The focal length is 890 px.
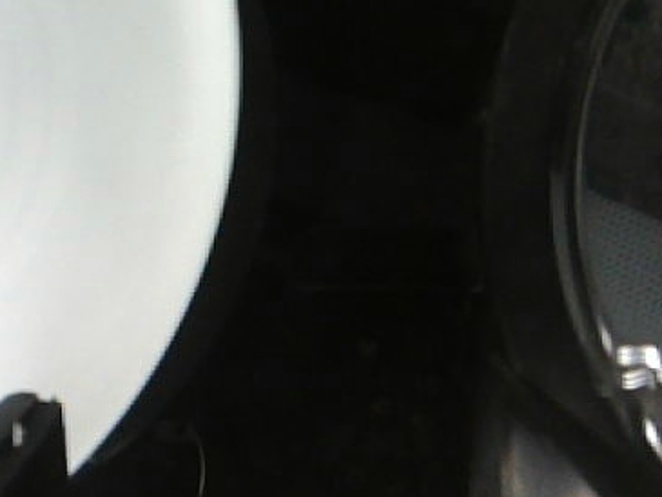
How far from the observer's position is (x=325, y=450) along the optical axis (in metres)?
0.172

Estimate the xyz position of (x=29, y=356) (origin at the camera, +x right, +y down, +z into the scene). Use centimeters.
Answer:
(-5.7, 2.1, 16.8)

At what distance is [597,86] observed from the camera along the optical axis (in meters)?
0.159

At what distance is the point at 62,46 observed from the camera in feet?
0.564

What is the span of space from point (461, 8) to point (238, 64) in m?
0.046

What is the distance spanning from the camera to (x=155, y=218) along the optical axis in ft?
0.540

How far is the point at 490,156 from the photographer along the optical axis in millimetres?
162

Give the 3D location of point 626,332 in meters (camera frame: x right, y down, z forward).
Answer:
(0.050, 0.014, 0.159)

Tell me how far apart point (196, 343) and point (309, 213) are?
34 millimetres

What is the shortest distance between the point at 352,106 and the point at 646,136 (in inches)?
2.06

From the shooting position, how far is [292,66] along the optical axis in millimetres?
175

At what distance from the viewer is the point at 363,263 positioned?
0.566 ft

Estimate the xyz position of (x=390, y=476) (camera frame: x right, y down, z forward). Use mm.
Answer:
(11, 42, 171)

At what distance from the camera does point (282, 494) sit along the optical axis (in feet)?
0.566

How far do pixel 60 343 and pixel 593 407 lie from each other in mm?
96

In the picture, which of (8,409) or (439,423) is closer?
(8,409)

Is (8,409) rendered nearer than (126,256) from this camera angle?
Yes

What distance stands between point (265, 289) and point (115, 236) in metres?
0.031

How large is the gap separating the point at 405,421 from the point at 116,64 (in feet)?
0.287

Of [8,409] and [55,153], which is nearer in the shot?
[8,409]

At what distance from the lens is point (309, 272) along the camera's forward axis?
6.83 inches
